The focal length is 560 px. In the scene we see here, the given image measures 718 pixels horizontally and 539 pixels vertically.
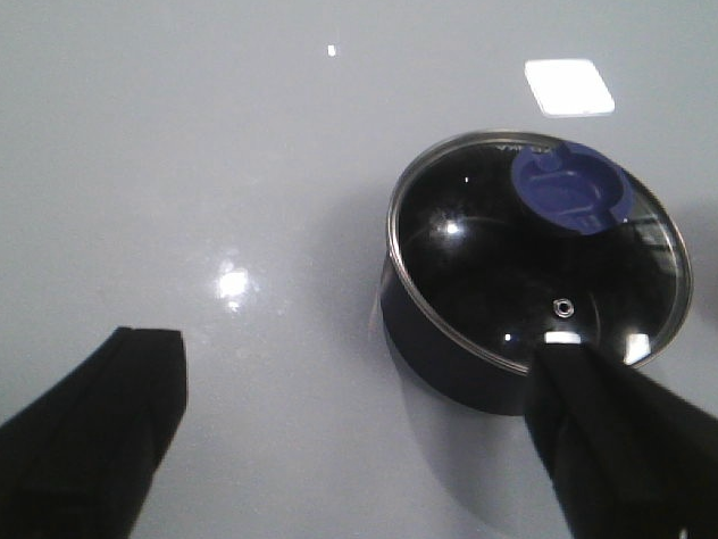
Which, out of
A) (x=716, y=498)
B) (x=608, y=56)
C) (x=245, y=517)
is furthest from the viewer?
(x=608, y=56)

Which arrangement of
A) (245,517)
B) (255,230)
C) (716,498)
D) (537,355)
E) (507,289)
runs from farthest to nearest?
(255,230) > (507,289) > (245,517) > (537,355) > (716,498)

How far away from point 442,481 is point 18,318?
285mm

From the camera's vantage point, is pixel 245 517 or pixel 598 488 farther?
pixel 245 517

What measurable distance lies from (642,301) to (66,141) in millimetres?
429

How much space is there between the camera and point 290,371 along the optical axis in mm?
362

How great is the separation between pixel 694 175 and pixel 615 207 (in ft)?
0.882

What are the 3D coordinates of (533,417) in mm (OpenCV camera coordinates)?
(31, 27, 102)

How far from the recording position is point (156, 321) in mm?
371

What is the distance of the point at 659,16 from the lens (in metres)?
0.606

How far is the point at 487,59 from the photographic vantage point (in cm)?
54.0

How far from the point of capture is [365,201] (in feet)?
1.434

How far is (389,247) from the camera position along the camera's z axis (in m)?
0.311

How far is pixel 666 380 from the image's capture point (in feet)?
1.253

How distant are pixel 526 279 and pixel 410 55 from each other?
0.275 metres

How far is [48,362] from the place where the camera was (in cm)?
35.2

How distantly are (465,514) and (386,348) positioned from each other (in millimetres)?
108

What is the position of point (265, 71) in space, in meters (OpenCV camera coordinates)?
(-0.086, -0.182, 0.505)

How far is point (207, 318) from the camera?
376mm

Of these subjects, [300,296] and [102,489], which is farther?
[300,296]

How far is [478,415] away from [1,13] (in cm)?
55.2

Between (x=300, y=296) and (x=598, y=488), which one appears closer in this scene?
(x=598, y=488)

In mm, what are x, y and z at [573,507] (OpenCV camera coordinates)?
(32, 36, 87)
